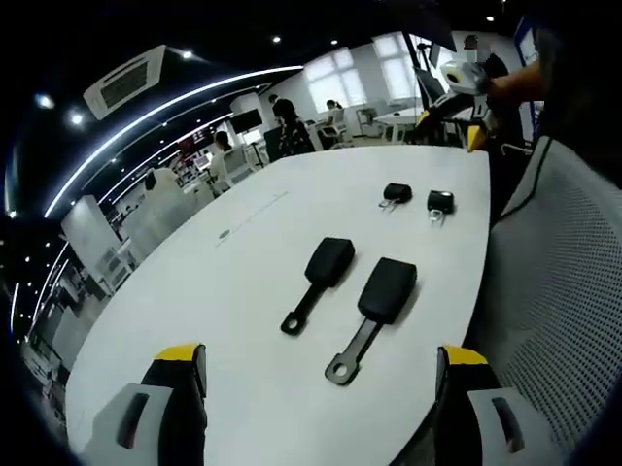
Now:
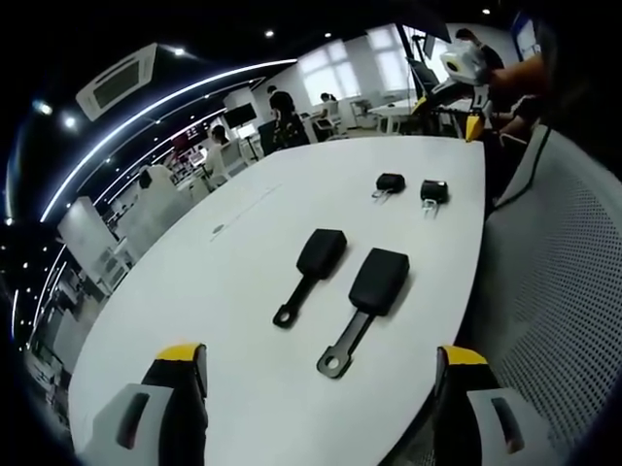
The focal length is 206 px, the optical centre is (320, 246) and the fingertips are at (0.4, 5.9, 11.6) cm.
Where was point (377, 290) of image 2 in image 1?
[385, 298]
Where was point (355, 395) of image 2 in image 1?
[362, 402]
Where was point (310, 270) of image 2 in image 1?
[318, 278]
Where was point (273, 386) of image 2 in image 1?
[279, 392]
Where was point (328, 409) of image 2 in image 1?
[335, 415]
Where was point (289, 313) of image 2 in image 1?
[297, 320]
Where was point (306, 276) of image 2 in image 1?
[314, 284]
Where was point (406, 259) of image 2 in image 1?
[414, 269]
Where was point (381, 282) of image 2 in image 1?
[389, 291]
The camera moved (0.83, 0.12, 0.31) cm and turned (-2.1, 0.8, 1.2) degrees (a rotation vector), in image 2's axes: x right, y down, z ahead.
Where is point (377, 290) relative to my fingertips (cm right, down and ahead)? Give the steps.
In image 1: (385, 298)
Lens distortion: small
With the camera's turn undone = (385, 298) rotated by (2.1, -0.8, -1.2) degrees = (382, 289)
Disparity in x = 382 − 377 = 5 px, too small to triangulate
Estimated depth ≈ 21.0 cm
Right of the camera ≈ 6.1 cm
Down from the camera ≈ 4.7 cm
Offset = (right, down, depth) − fingertips = (6.1, 4.7, 21.0) − (0.4, 5.9, 11.6) = (5.7, -1.2, 9.4) cm
Between the fingers? no
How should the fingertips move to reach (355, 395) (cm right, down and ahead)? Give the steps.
In image 1: (362, 402)
Lens distortion: too large to triangulate
Estimated depth ≈ 15.8 cm
Right of the camera ≈ 3.4 cm
Down from the camera ≈ 14.4 cm
Offset = (right, down, depth) − fingertips = (3.4, 14.4, 15.8) − (0.4, 5.9, 11.6) = (3.0, 8.5, 4.2) cm
Between the fingers? no
